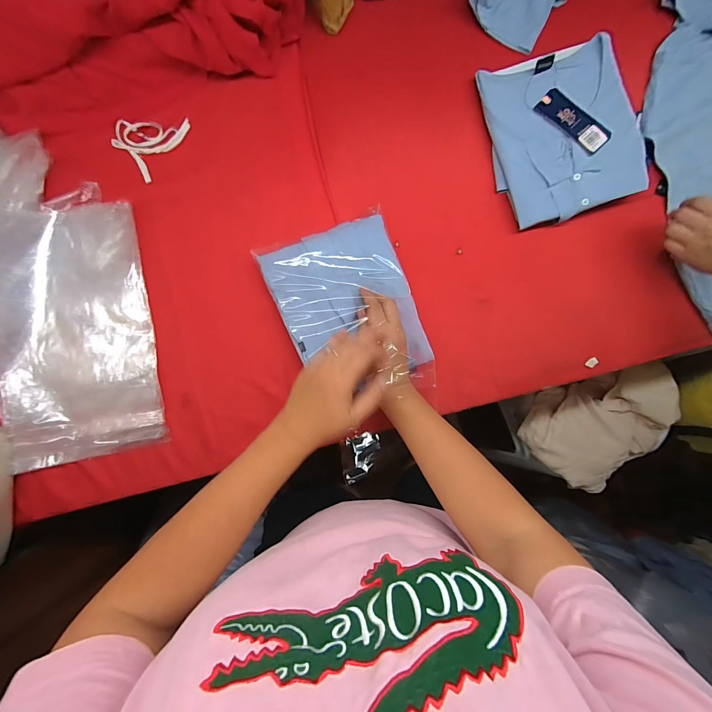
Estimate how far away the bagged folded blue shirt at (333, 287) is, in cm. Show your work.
Endpoints: (358, 220), (412, 369)
Real size: about 24.5 cm
Apparent size = sqrt((412 - 358)^2 + (369 - 220)^2) = 158 px
Focal length: about 320 px
Depth = focal length * real size / apparent size = 320 * 24.5 / 158 = 49.6 cm
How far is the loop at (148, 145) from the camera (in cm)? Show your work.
Endpoints: (110, 139), (184, 139)
Real size: about 12.1 cm
Apparent size = 184 - 110 = 74 px
Depth = focal length * real size / apparent size = 320 * 12.1 / 74 = 52.3 cm
